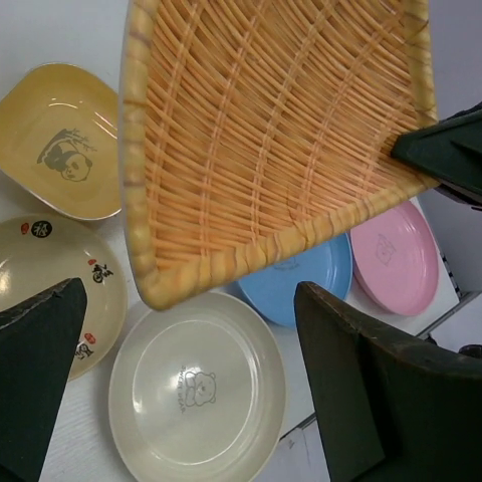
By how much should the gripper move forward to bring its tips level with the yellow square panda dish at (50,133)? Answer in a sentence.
Ignoring sideways offset, the yellow square panda dish at (50,133) is ahead of the fingertips along the approach axis by 25.5 cm.
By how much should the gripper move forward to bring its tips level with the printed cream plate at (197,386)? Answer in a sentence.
Ignoring sideways offset, the printed cream plate at (197,386) is ahead of the fingertips along the approach axis by 6.2 cm.
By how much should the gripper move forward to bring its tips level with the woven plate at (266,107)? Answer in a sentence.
Ignoring sideways offset, the woven plate at (266,107) is ahead of the fingertips along the approach axis by 9.4 cm.
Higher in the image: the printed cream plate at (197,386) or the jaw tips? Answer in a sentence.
In the image, the jaw tips appear higher than the printed cream plate at (197,386).
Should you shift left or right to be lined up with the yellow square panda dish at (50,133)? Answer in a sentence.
Aligning the TCP with the yellow square panda dish at (50,133) requires a shift to the left.
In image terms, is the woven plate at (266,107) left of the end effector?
Nope
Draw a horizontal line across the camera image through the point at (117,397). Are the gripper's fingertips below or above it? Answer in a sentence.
The gripper's fingertips appear above the point at (117,397) in the camera image.
